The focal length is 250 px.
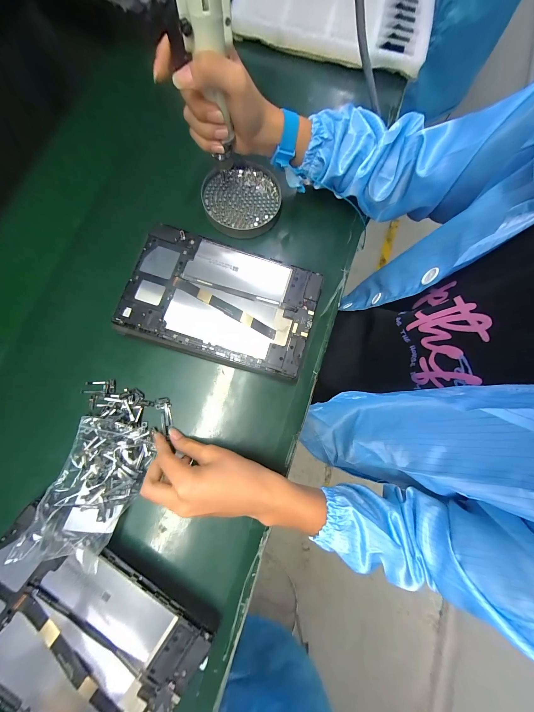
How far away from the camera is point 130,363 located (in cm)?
42.1

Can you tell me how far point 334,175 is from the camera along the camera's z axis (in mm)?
333

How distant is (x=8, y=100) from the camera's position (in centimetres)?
50.7

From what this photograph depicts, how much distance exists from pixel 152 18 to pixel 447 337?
674mm

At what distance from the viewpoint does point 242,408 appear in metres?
0.33

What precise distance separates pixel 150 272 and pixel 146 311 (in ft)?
0.17

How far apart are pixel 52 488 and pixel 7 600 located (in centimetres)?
11.2

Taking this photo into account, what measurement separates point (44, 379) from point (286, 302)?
37.1cm

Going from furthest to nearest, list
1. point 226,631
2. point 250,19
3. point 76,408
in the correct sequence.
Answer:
1. point 250,19
2. point 76,408
3. point 226,631

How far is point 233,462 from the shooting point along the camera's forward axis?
26.8cm

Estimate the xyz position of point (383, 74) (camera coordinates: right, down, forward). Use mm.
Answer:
(209, -504, 446)

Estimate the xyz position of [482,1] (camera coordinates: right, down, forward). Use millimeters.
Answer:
(610, -1005, 707)

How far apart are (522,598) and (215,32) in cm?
50.3

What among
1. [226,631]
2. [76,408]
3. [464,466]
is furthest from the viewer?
[76,408]

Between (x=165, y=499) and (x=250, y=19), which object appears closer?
(x=165, y=499)

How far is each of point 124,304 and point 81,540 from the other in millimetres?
263

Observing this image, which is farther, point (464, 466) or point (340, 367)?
point (340, 367)

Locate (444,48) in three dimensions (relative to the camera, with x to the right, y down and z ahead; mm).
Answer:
(558, -965, 782)

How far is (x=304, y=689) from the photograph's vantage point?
19.05 inches

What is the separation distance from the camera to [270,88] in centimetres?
48.0

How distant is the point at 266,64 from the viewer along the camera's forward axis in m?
0.46

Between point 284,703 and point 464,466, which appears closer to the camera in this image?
point 464,466

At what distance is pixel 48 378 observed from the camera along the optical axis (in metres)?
0.37
